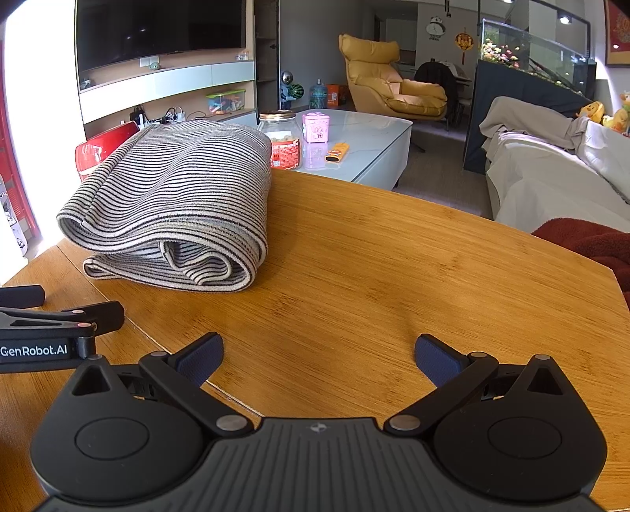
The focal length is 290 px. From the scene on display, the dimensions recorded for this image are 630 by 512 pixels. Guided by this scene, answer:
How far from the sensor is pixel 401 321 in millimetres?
167

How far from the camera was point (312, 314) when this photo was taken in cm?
17.2

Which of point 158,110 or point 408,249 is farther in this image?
point 158,110

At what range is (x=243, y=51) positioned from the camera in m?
2.13

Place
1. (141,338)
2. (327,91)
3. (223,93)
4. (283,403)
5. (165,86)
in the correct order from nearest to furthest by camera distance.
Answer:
(283,403) → (141,338) → (165,86) → (223,93) → (327,91)

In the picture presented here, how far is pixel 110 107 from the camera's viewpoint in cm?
131.6

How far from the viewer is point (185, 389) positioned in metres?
0.07

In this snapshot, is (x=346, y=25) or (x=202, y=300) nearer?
(x=202, y=300)

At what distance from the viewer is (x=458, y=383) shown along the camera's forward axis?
0.07 metres

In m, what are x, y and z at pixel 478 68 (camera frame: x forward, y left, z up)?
(1.466, -1.110, 1.387)

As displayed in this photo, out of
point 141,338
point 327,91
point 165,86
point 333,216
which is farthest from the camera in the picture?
point 327,91

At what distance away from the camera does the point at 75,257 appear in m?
0.22

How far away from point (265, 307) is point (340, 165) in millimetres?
611

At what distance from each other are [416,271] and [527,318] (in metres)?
0.09

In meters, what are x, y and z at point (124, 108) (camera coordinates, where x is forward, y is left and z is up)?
(1.426, 1.294, 1.059)

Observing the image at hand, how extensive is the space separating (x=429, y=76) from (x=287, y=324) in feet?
12.05

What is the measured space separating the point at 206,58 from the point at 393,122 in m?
1.79

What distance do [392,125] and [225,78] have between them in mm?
1737

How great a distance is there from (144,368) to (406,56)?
6389mm

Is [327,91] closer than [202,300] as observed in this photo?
No

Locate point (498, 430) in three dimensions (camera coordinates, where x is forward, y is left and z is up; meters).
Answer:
(0.048, -0.039, -0.036)

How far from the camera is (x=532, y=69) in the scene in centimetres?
130.8

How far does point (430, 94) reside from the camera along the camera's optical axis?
1.92 m
